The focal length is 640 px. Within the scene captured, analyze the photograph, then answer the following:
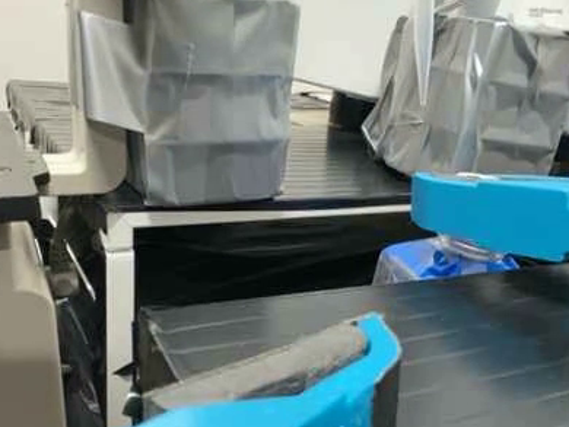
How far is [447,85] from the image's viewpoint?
42.8cm

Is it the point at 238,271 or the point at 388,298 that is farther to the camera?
the point at 238,271

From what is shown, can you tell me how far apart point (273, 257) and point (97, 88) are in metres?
0.382

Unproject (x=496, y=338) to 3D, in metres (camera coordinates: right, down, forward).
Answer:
(0.082, 0.049, 0.242)

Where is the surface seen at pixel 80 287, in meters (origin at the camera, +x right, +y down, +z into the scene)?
(-0.130, 0.048, 0.410)

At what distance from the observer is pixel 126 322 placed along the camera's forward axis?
0.369 m

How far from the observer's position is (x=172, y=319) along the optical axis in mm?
234

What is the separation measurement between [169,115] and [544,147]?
259 mm

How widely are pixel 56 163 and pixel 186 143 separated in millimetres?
76

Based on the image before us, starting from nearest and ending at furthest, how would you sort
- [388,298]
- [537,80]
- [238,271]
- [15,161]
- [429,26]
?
1. [388,298]
2. [15,161]
3. [429,26]
4. [537,80]
5. [238,271]

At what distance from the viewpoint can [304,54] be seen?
687 mm

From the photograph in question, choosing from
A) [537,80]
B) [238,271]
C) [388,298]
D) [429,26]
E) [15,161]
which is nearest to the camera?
[388,298]

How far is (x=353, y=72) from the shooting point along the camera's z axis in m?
0.624

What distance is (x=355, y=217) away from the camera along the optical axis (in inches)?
16.62

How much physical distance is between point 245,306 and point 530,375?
108 millimetres

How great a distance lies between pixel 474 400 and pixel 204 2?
9.26 inches

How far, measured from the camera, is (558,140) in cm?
44.3

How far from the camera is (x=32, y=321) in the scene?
333mm

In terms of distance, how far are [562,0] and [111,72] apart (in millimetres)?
287

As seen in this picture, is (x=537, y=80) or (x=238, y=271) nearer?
(x=537, y=80)

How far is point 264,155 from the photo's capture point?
1.208 feet

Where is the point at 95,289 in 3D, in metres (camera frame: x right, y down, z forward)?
(-0.112, 0.045, 0.380)
